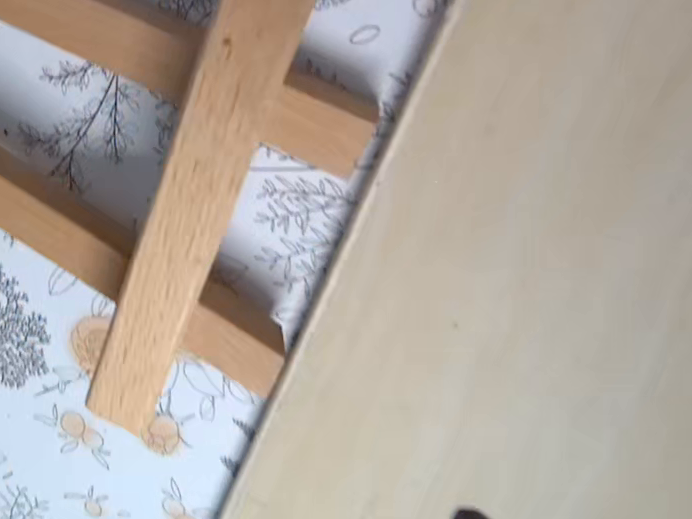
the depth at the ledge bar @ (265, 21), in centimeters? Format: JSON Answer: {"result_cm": 15}
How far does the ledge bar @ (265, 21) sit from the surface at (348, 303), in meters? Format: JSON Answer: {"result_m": 0.10}
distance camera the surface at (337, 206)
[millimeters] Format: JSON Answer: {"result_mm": 217}
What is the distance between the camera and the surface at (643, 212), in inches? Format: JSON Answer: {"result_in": 8}
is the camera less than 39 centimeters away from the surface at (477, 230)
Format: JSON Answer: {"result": true}
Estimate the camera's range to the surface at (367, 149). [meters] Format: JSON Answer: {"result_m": 0.21}
